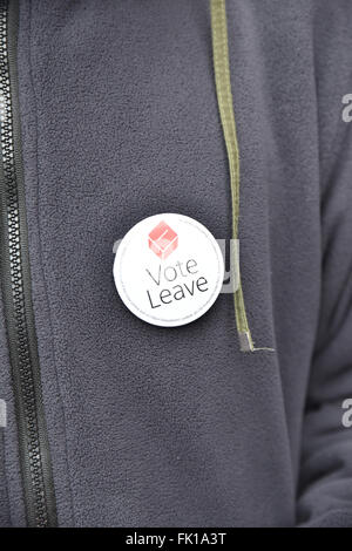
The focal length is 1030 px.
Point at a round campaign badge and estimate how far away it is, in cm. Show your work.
Location: (169, 270)
Edge pixels: (167, 213), (170, 326)
Size in the image = sqrt((170 - 167)**2 + (326 - 213)**2) = 113 px
True size ~ 3.8 cm
Depth = focal length * true size / size in the image = 1030 * 3.8 / 113 = 34.6 cm
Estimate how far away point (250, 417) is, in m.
0.37
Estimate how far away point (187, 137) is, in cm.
35.4
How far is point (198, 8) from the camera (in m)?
0.36
